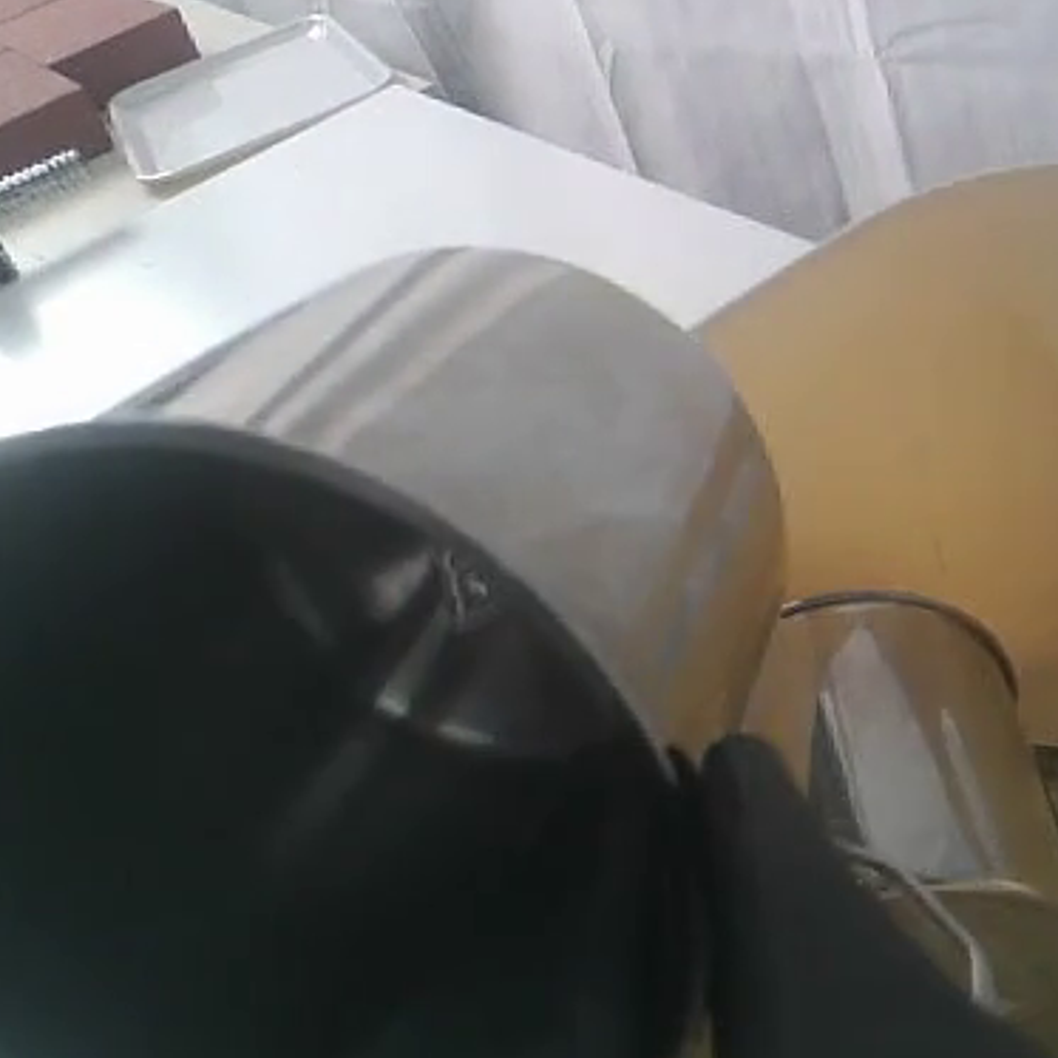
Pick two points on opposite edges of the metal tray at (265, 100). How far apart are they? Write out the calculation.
Physical size ≈ 19.1 cm
Edge pixels: (122, 154), (363, 44)
Size in pixels = √((363 - 122)² + (154 - 44)²) = 265 px
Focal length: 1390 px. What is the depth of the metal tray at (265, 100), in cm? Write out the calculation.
Depth = focal length · physical size / size in pixels = 1390 · 19.1 / 265 = 100.2 cm
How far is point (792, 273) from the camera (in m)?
0.321
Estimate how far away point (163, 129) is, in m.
1.043
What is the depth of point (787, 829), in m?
0.093
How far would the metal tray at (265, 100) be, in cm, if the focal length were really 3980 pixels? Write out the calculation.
Depth = focal length · physical size / size in pixels = 3980 · 19.1 / 265 = 286.9 cm
